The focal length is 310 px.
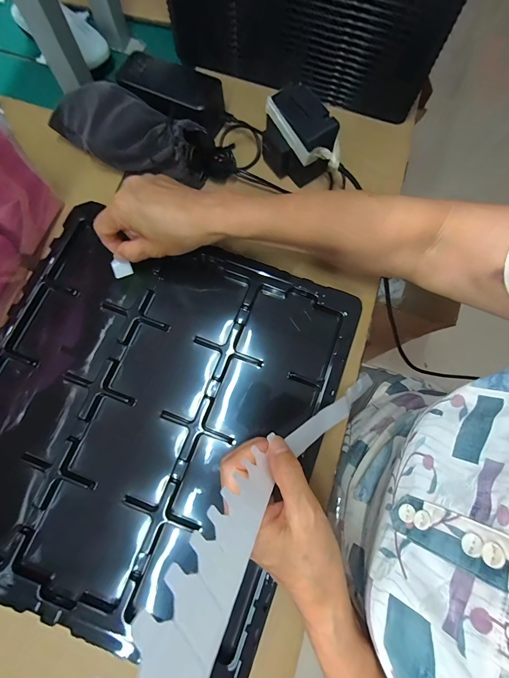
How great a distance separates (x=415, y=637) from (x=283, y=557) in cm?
9.0

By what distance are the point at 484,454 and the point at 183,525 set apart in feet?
0.817

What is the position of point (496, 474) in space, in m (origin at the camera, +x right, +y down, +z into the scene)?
(0.157, 0.088, 0.204)

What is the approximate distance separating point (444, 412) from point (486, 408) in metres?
0.030

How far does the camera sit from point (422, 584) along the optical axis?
0.665 ft

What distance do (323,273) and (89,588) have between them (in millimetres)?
387

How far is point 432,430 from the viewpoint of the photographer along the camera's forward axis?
0.256m

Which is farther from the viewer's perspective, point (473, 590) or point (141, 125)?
point (141, 125)

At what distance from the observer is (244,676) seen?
25.8 cm

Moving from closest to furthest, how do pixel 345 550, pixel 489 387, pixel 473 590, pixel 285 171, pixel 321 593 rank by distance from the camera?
pixel 473 590 < pixel 321 593 < pixel 489 387 < pixel 345 550 < pixel 285 171

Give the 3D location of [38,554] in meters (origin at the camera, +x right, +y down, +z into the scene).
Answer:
(-0.194, 0.194, 0.282)

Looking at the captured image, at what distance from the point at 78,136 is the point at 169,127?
0.422ft

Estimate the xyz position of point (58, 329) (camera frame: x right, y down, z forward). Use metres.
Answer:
(-0.268, -0.013, 0.428)

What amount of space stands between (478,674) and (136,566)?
9.87 inches

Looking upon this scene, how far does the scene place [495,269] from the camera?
0.246m

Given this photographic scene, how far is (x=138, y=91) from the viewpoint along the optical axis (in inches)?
15.14

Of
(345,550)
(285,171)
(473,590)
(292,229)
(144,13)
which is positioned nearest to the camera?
(473,590)

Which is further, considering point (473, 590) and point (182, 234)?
point (182, 234)

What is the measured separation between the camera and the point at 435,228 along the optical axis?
0.912 ft

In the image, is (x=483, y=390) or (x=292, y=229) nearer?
(x=483, y=390)

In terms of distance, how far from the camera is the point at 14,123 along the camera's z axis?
0.415 meters

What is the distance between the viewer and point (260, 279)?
34.2 centimetres

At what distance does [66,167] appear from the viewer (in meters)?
0.404
